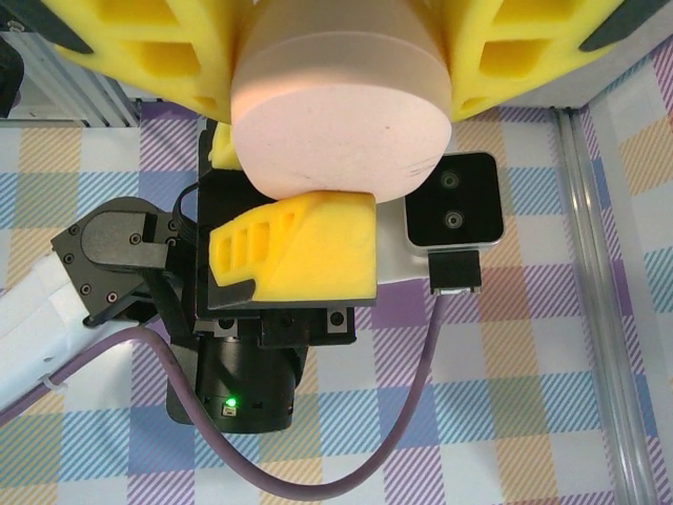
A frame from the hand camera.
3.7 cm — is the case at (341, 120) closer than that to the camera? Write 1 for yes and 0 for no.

0

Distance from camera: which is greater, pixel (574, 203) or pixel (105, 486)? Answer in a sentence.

Of the two, pixel (574, 203) and pixel (105, 486), the farther is pixel (574, 203).

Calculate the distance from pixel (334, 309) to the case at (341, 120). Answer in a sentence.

The actual distance between pixel (334, 309) and the case at (341, 120) is close to 12 cm.

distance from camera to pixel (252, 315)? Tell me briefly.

The picture puts pixel (252, 315) at a depth of 16 cm.

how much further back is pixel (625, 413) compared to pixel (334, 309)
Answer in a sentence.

Relative to the camera, pixel (625, 413) is deeper than pixel (334, 309) by 44 cm.

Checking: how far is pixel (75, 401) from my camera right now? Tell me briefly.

The range from the camera to pixel (75, 401) is 57 cm.

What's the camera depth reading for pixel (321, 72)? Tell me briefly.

From the lens, pixel (321, 72) is about 6 cm away.

